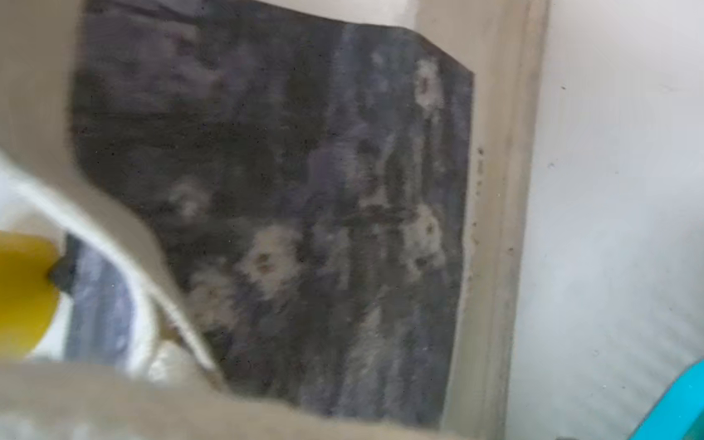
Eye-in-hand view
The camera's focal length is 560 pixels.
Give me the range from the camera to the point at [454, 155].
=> 287 mm
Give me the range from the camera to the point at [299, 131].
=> 226 mm
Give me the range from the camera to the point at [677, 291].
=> 280 mm
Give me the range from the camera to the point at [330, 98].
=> 233 mm
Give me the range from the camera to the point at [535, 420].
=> 309 mm
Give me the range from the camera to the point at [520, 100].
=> 345 mm
